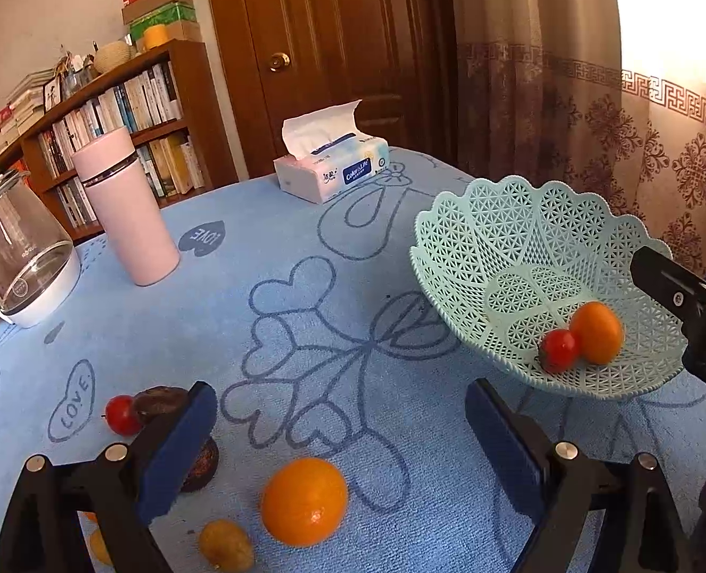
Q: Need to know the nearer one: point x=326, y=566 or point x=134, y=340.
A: point x=326, y=566
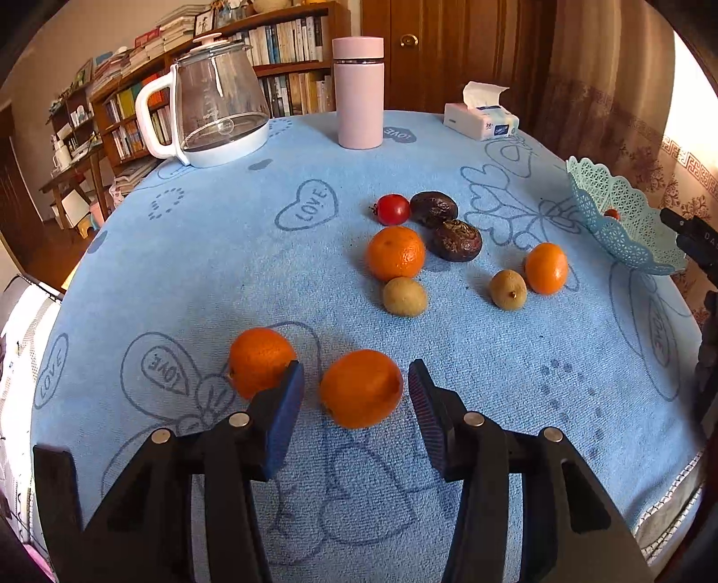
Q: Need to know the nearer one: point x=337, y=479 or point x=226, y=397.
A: point x=337, y=479
